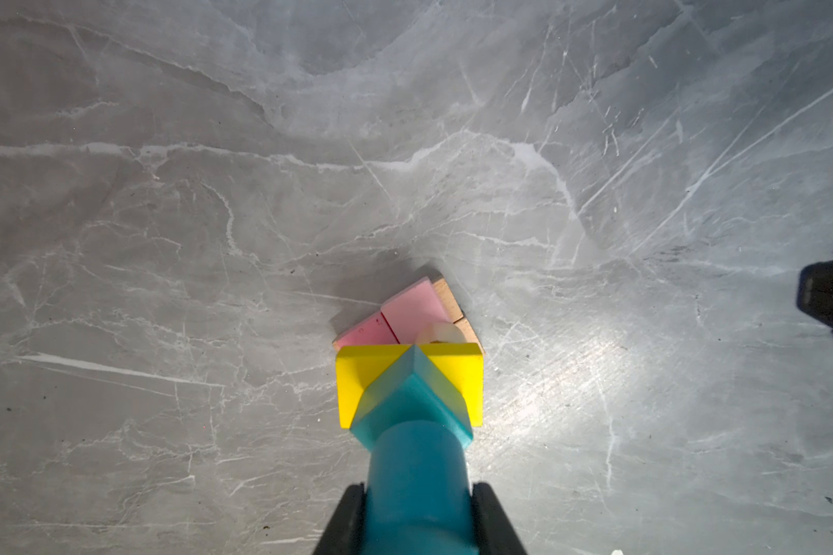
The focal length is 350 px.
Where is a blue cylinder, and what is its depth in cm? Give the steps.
Position in the image: (418, 545)
Endpoints: (366, 503), (471, 513)
Size in pixels = sqrt((471 - 366)^2 + (513 - 503)^2) = 105 px
Actual size: about 2.5 cm
Depth = focal length * actual size / size in pixels = 350 * 2.5 / 105 = 8.3 cm
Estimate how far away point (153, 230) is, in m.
0.209
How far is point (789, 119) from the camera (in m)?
0.188
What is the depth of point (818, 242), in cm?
20.1
